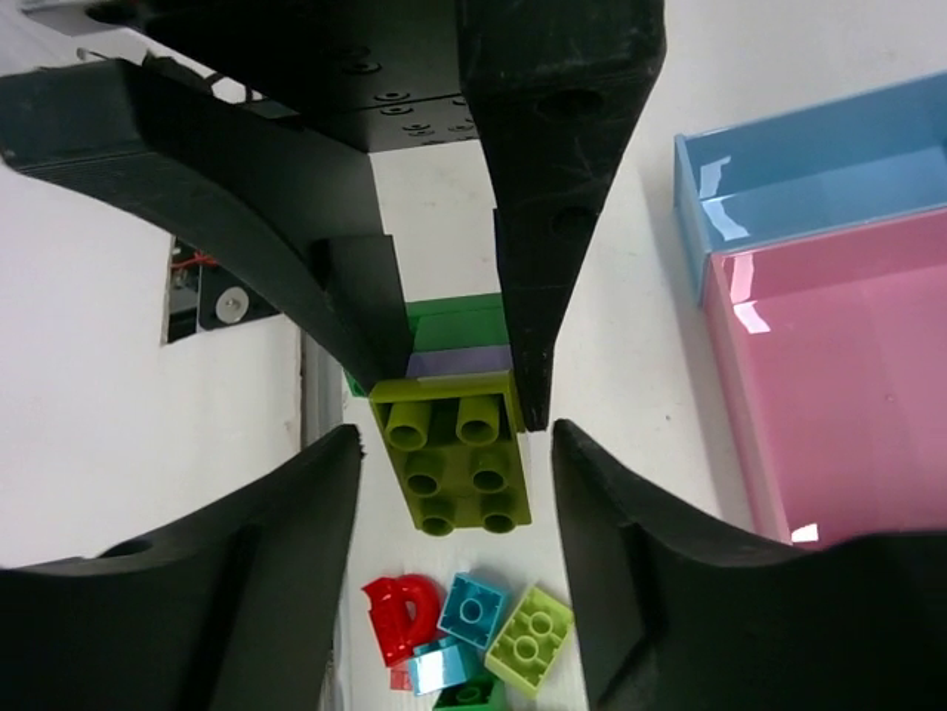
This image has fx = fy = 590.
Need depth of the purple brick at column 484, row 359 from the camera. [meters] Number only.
0.161
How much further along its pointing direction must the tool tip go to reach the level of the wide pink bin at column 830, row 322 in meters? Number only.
0.150
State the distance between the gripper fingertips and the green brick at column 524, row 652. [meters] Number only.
0.220
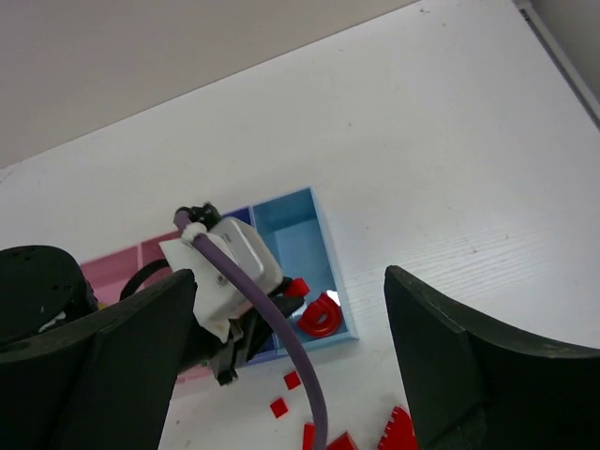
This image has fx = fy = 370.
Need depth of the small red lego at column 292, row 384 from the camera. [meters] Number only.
0.415
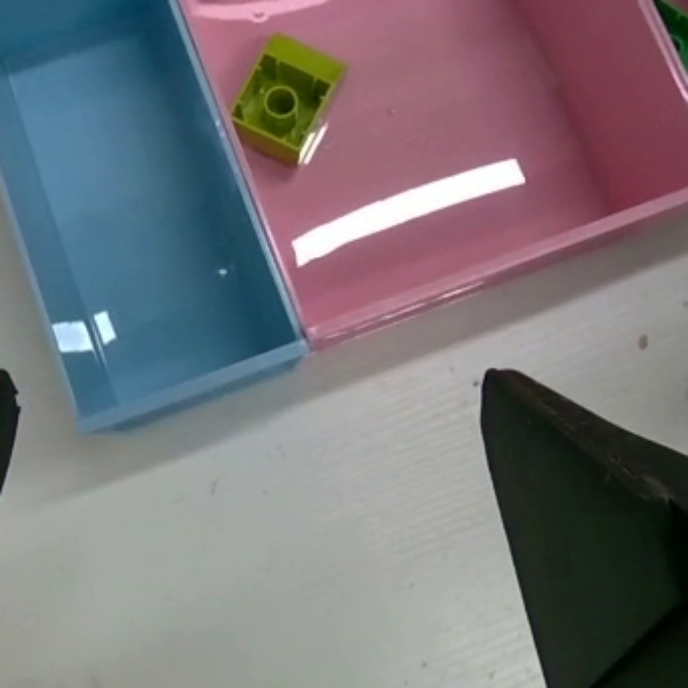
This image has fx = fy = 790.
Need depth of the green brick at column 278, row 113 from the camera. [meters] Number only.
0.318
